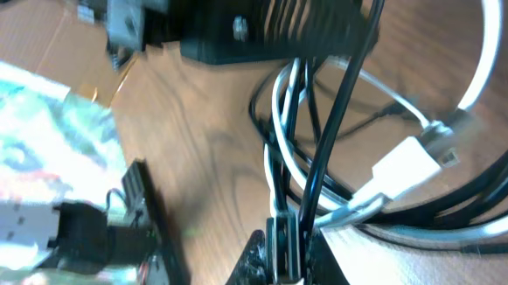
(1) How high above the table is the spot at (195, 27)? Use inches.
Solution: 9 inches
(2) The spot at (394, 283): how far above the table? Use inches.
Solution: 0 inches
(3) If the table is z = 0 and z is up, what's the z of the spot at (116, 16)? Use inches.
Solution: 10 inches
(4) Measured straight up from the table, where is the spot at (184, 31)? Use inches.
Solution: 9 inches
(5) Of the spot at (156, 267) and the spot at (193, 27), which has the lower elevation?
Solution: The spot at (156, 267)
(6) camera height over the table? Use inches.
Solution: 11 inches
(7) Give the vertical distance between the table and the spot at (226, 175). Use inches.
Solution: 0 inches
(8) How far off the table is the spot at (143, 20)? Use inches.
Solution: 10 inches
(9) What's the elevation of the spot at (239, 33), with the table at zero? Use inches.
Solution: 8 inches
